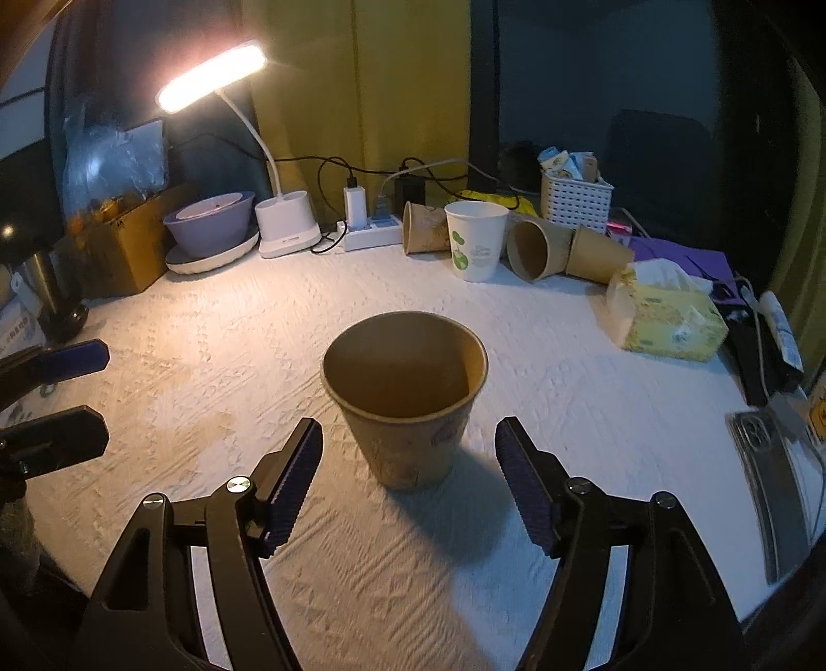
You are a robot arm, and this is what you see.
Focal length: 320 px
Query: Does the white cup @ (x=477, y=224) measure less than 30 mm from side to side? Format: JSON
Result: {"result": false}
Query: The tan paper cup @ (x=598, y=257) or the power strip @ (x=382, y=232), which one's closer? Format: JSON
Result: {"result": "tan paper cup"}
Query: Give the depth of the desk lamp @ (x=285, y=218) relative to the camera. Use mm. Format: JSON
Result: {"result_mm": 451}
